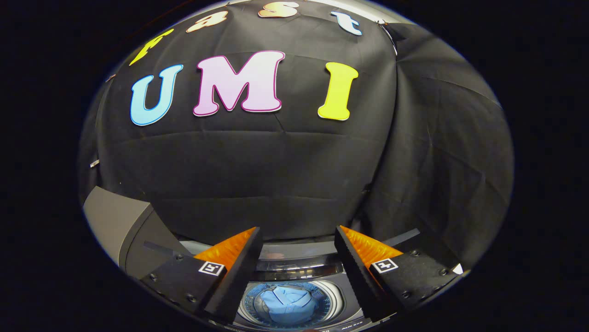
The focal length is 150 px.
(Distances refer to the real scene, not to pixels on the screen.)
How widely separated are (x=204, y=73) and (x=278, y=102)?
0.376m

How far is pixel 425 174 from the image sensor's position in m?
0.521

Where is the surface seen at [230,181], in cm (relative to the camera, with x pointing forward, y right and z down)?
(64.2, -30.6, 5.1)

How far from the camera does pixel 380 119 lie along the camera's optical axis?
2.210ft

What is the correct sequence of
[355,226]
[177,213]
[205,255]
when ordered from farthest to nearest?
[355,226], [177,213], [205,255]

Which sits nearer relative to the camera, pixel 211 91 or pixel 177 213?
pixel 211 91

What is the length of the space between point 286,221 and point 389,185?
2.022ft

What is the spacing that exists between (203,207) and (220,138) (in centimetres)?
41.8

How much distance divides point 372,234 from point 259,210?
695 mm

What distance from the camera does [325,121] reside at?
62.8cm

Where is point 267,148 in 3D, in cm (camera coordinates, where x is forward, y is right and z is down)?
(62.2, -12.7, -11.6)

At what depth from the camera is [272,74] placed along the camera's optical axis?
48.8 cm

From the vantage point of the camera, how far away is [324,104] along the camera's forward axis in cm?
59.8

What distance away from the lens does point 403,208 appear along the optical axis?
61.9cm

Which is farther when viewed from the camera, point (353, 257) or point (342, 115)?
point (342, 115)

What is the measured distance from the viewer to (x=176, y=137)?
0.492 metres

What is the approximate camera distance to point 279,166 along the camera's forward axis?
0.666m
